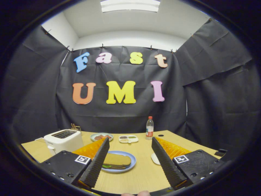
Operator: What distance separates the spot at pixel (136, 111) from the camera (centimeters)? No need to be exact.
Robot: Roughly 104 centimeters.
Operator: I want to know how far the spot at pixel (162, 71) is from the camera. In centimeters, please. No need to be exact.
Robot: 113 centimeters, roughly.
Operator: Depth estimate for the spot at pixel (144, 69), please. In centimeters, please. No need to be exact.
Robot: Roughly 114 centimeters from the viewpoint.
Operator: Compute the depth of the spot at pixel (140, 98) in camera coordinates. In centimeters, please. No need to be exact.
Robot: Close to 108 centimeters.
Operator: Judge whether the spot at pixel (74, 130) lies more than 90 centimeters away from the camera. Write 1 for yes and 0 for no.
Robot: 0
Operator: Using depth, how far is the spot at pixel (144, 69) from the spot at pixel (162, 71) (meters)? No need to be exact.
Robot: That's roughly 0.26 meters.
